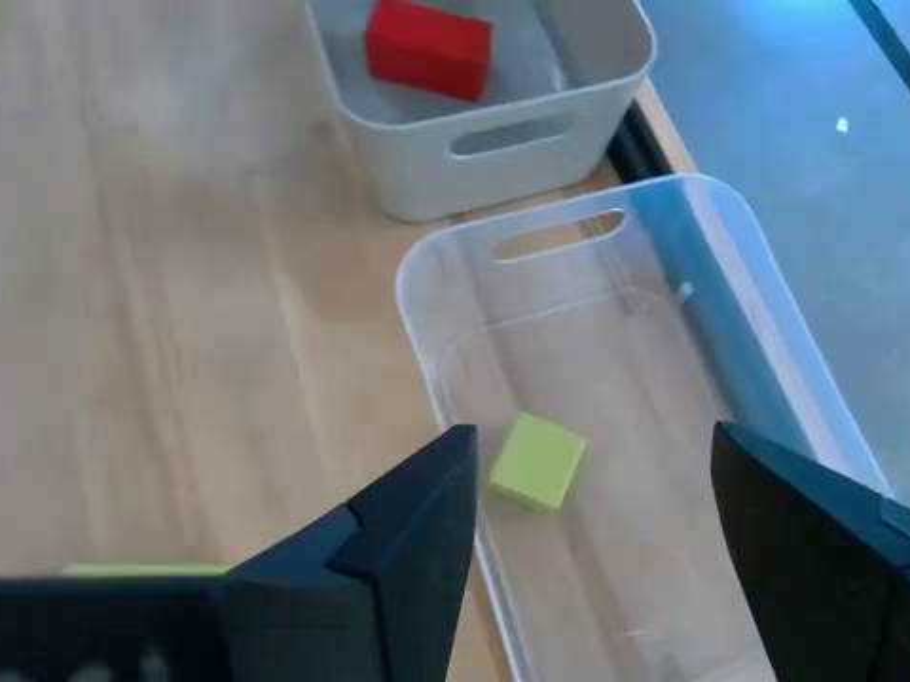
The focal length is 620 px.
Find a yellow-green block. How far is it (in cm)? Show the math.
Pixel: (543, 448)
Edge pixels: (521, 499), (554, 422)
Size in pixels = √((554 - 521)² + (499 - 422)²) = 84 px
Physical size ≈ 3.4 cm
Depth = focal length × physical size / size in pixels = 620 × 3.4 / 84 = 25.1 cm
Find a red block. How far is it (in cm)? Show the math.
Pixel: (425, 44)
Edge pixels: (367, 33), (488, 62)
Size in pixels = √((488 - 367)² + (62 - 33)²) = 124 px
Physical size ≈ 6.4 cm
Depth = focal length × physical size / size in pixels = 620 × 6.4 / 124 = 32.0 cm
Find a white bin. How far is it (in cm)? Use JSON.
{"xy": [454, 154], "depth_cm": 26.4}
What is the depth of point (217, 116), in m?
0.32
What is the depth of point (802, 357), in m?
0.30
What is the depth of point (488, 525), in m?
0.27
